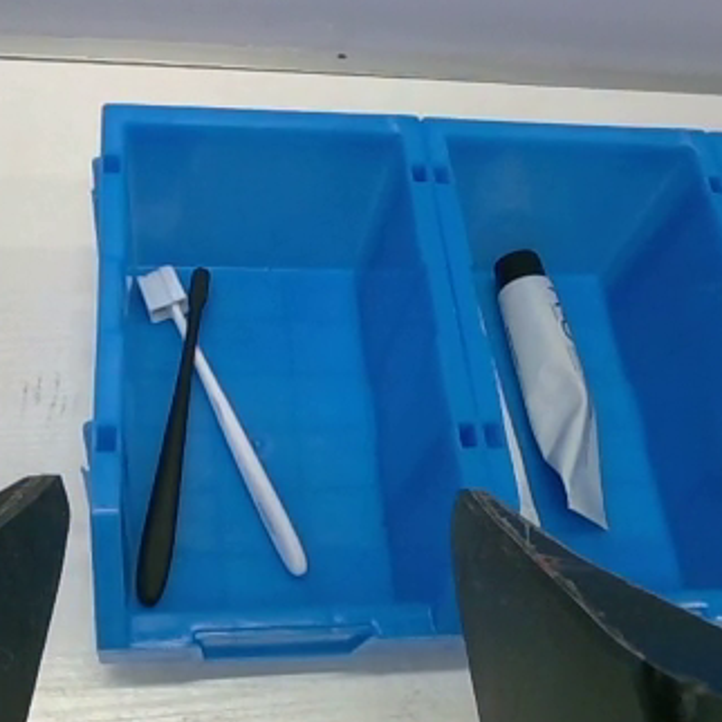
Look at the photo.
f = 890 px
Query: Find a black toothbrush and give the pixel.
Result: (x=173, y=445)
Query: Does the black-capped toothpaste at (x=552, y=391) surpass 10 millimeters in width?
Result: yes
